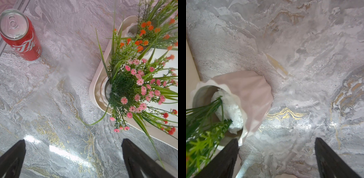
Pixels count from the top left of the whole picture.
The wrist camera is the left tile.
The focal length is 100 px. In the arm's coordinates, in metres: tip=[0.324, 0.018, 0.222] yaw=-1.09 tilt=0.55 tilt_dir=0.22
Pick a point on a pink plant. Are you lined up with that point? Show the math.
Pink plant: pixel (137, 86)
Going straight down, the gripper lands at: (63, 109)
Offset right in the image ~ 0.116 m
Offset up in the image ~ 0.056 m
Image right, in the arm's axes = (cos(yaw), sin(yaw)) = (cos(-1.09), sin(-1.09)) = (0.462, -0.887)
Image up, in the arm's axes = (-sin(yaw), cos(yaw)) = (0.887, 0.462)
Move = offset right * image right + offset up * image up = 0.116 * (0.462, -0.887) + 0.056 * (0.887, 0.462) = (0.103, -0.077) m
New position = tip + move = (0.324, 0.018) + (0.103, -0.077) = (0.427, -0.059) m
Distance to move = sqrt(0.103**2 + (-0.077)**2) = 0.129 m
Lined up (within 0.02 m)? 0.129 >= 0.02, so no
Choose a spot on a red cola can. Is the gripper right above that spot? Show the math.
Red cola can: pixel (19, 33)
Going straight down, the gripper lands at: (63, 109)
Offset right in the image ~ -0.088 m
Offset up in the image ~ 0.150 m
Image right, in the arm's axes = (cos(yaw), sin(yaw)) = (cos(-1.09), sin(-1.09)) = (0.462, -0.887)
Image up, in the arm's axes = (-sin(yaw), cos(yaw)) = (0.887, 0.462)
Move = offset right * image right + offset up * image up = -0.088 * (0.462, -0.887) + 0.150 * (0.887, 0.462) = (0.092, 0.147) m
New position = tip + move = (0.324, 0.018) + (0.092, 0.147) = (0.416, 0.165) m
Distance to move = sqrt(0.092**2 + 0.147**2) = 0.173 m
Lined up (within 0.02 m)? 0.173 >= 0.02, so no
